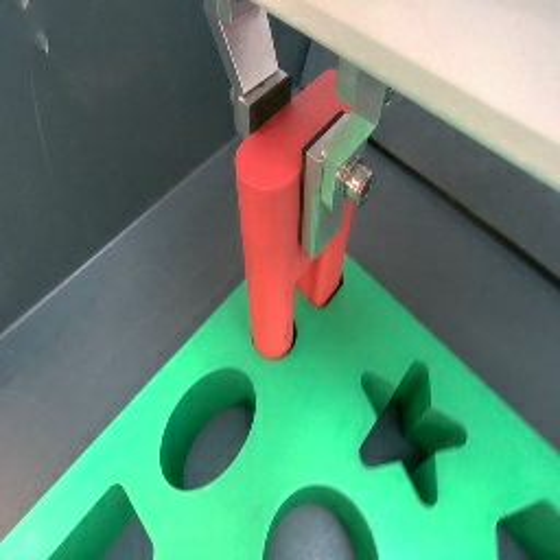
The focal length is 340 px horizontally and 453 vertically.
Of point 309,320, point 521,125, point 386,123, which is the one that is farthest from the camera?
point 386,123

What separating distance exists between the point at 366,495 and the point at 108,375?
18.4 cm

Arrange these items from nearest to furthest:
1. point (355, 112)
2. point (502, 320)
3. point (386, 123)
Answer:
point (355, 112)
point (502, 320)
point (386, 123)

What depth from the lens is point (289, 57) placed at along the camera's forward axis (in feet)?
1.175

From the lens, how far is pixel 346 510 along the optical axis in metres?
0.179

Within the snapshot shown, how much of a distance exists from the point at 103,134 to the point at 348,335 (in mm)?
214

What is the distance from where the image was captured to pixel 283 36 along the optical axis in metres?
0.341

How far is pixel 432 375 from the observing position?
0.189m

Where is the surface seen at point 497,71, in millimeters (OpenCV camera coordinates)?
(40, -28, 61)

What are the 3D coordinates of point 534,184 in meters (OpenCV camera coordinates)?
(0.207, -0.057, 0.268)

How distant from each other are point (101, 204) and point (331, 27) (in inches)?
9.89

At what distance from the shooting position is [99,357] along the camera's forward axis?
0.820ft

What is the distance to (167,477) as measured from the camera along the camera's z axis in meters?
0.174

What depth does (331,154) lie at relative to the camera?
0.349 ft

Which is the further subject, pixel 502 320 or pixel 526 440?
pixel 502 320

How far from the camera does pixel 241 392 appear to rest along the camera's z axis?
0.713 ft

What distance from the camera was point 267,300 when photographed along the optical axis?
0.152 m

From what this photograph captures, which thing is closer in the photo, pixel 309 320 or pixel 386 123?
pixel 309 320

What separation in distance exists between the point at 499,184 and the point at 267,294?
24.0cm

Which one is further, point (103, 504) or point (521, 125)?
point (103, 504)

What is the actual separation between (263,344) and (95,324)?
6.07 inches

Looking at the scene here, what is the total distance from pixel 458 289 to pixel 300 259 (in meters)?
0.186

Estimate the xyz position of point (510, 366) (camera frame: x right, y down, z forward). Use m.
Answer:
(0.170, 0.047, 0.243)
